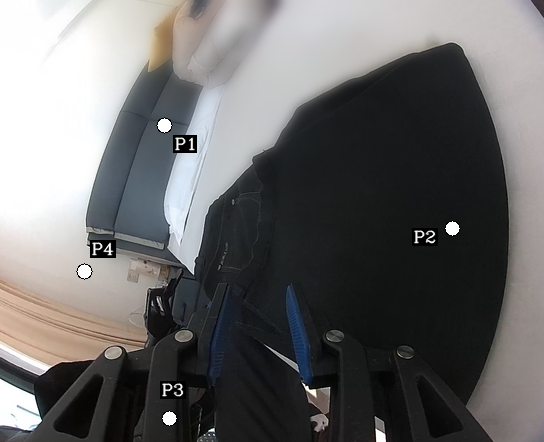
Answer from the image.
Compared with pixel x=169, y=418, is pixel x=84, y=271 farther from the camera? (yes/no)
Yes

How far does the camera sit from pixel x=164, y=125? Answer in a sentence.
Pixel x=164, y=125 appears at a camera distance of 1627 millimetres.

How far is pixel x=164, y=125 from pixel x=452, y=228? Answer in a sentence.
A string stretched from pixel x=164, y=125 to pixel x=452, y=228 would measure 1940 millimetres.

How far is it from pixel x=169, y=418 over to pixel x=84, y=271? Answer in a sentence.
The direct distance between pixel x=169, y=418 and pixel x=84, y=271 works out to 1932 millimetres.

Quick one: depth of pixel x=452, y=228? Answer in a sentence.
Pixel x=452, y=228 appears at a camera distance of 101 millimetres.

